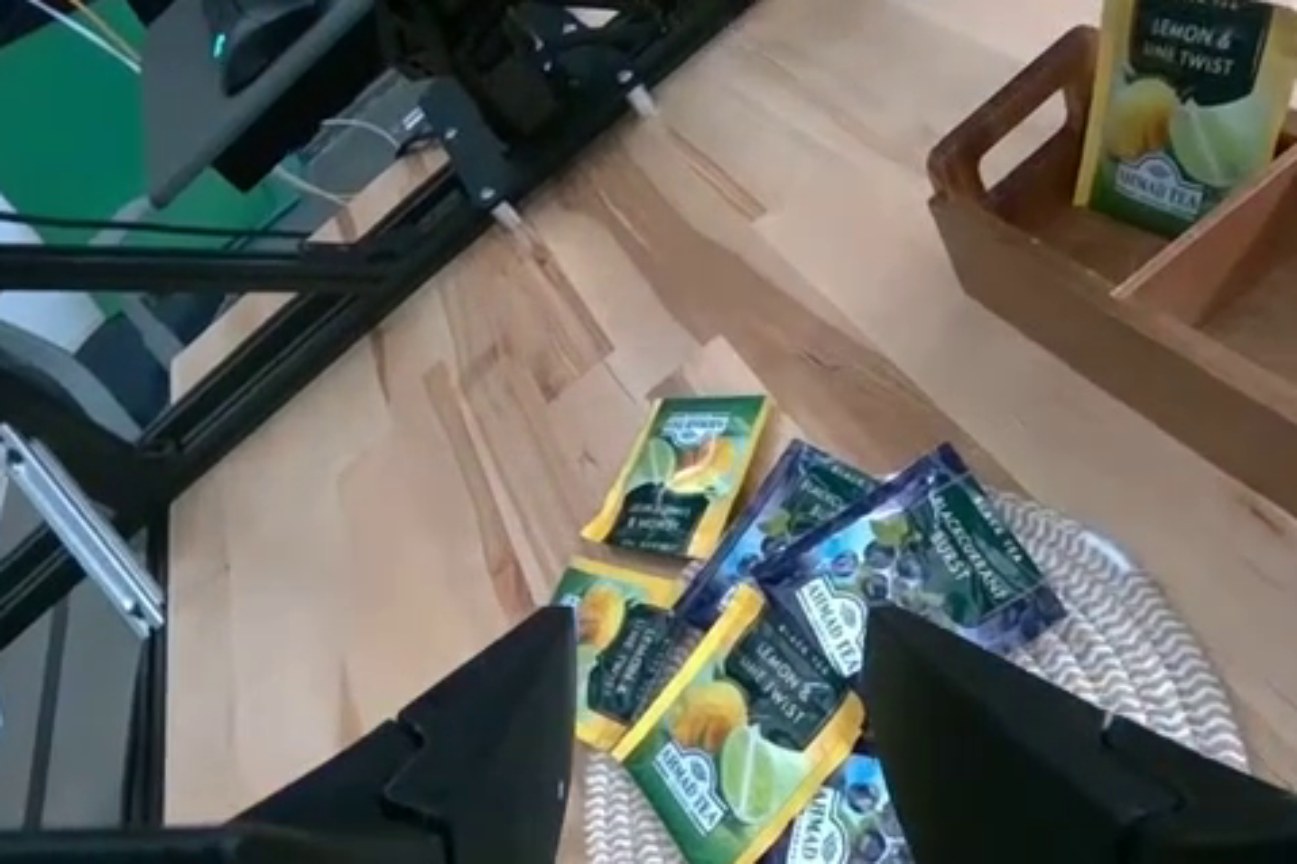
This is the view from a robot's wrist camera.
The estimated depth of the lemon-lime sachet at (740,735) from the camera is 28cm.
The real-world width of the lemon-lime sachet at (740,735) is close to 7cm.
